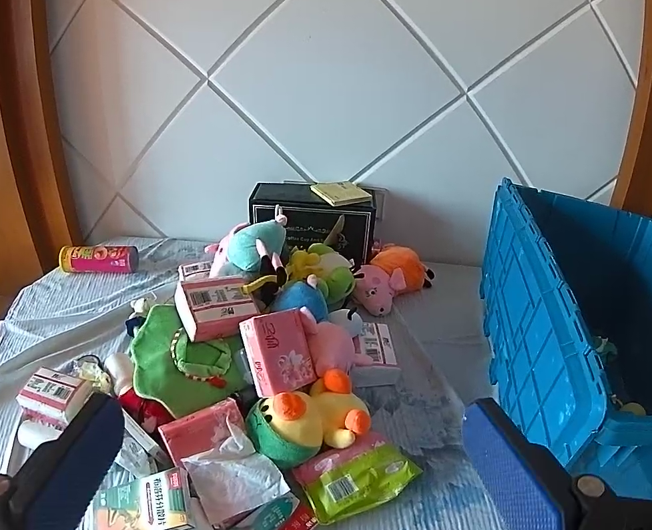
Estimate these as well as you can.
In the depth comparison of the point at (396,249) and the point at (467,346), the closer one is the point at (467,346).
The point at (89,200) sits 42 inches from the camera.
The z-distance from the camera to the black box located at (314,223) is 36 inches.
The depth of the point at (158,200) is 42 inches.
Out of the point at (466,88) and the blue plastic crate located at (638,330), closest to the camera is the blue plastic crate located at (638,330).
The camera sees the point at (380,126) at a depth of 36 inches.
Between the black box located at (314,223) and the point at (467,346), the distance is 17 inches.
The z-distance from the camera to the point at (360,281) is 34 inches.
